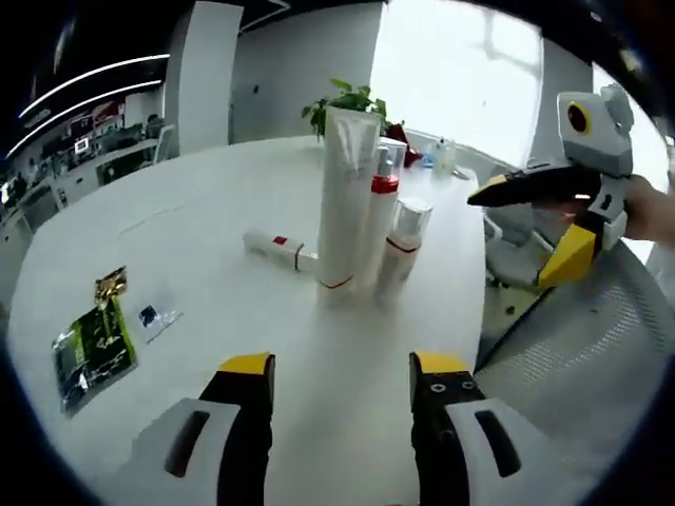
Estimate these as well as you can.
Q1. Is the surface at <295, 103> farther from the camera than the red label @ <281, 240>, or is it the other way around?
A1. The surface at <295, 103>.

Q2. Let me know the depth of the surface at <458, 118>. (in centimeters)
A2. 168.6 centimeters or so.

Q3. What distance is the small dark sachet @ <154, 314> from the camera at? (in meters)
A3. Maybe 0.175 meters.

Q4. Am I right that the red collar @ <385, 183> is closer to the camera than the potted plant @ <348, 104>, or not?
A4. Yes

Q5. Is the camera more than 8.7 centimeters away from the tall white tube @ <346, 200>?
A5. Yes

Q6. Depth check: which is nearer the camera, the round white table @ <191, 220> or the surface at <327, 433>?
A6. I'd say the surface at <327, 433>.

